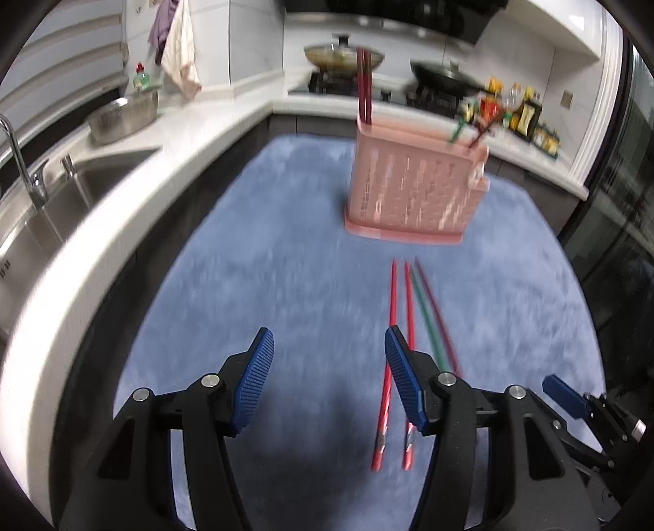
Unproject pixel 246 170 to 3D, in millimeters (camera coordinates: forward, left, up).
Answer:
(446, 158, 184)

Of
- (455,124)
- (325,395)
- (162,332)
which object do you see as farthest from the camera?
(455,124)

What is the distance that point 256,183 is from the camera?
41.3 centimetres

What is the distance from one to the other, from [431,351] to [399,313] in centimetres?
5.6

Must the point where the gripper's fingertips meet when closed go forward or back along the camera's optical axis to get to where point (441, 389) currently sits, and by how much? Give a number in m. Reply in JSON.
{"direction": "back", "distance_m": 0.061}

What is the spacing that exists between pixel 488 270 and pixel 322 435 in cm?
31.3

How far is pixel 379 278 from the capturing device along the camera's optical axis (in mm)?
299

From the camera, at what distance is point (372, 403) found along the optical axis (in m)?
0.205

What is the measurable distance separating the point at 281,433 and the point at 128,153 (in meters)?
0.613

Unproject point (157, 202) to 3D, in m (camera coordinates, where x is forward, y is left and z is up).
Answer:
(0.301, 0.250, 0.092)

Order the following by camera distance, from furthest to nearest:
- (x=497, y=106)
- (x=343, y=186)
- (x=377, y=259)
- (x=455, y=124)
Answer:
(x=497, y=106) > (x=455, y=124) > (x=343, y=186) > (x=377, y=259)

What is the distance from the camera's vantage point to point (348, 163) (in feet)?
1.578

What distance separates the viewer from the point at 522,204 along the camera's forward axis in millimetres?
472

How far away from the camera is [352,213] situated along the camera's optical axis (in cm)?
32.9

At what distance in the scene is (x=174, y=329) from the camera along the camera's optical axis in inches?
9.23

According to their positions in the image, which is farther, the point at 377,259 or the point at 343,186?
the point at 343,186

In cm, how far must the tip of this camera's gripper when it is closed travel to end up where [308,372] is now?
11.4

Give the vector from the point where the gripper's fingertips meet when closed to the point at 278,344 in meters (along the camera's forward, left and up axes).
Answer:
(0.107, 0.049, -0.044)

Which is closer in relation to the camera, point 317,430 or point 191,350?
point 317,430

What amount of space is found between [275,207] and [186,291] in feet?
0.600

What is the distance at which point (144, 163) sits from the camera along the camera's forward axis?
0.349m

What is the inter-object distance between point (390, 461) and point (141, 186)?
0.470 meters

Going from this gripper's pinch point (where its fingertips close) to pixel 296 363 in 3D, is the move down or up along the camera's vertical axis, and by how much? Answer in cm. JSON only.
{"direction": "down", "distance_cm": 5.9}

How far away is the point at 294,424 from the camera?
7.43 inches

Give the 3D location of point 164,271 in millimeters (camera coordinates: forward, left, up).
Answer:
(362, 276, -10)

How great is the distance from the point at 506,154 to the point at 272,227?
816 millimetres

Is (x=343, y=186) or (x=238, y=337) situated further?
(x=343, y=186)
